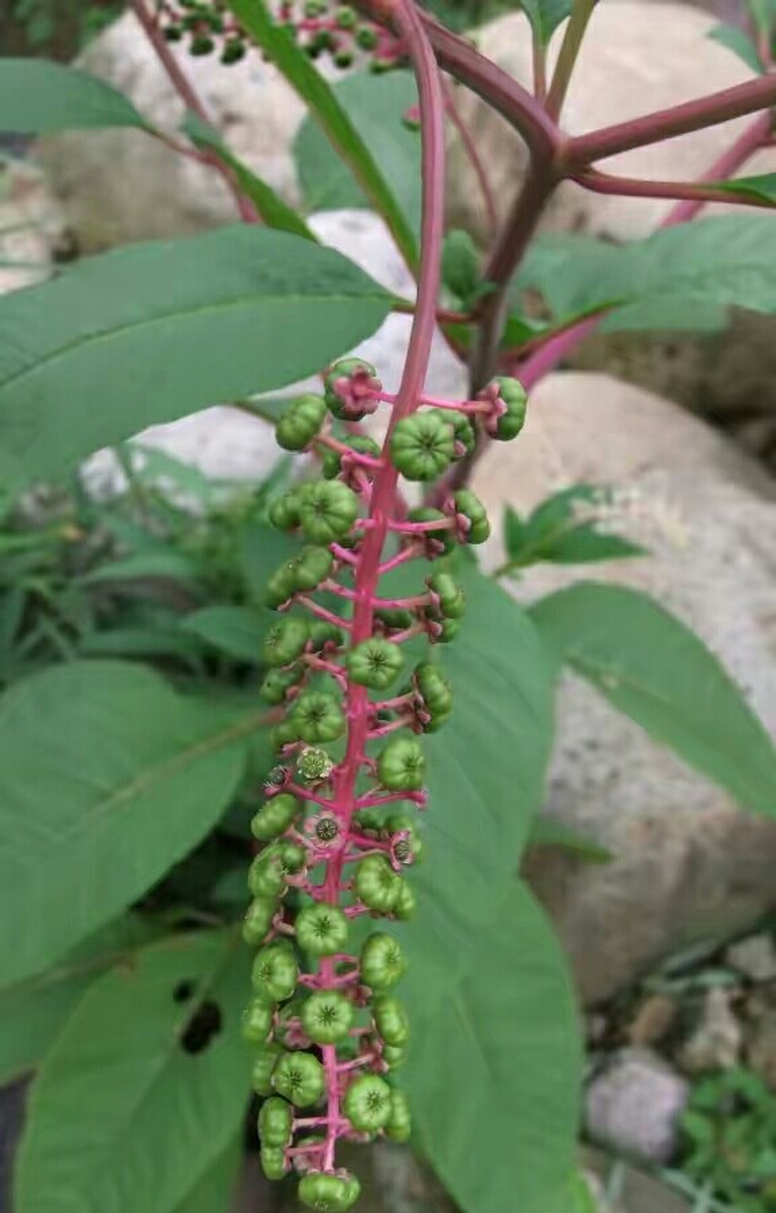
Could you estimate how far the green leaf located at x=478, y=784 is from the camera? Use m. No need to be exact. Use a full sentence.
The z-distance from the camera to the green leaf located at x=478, y=784 is 0.28 metres.
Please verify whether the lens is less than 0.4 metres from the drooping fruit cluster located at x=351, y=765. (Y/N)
Y
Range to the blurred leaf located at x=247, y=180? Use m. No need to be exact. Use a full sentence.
From where the picture was taken, the blurred leaf located at x=247, y=180 is about 0.30 metres away.
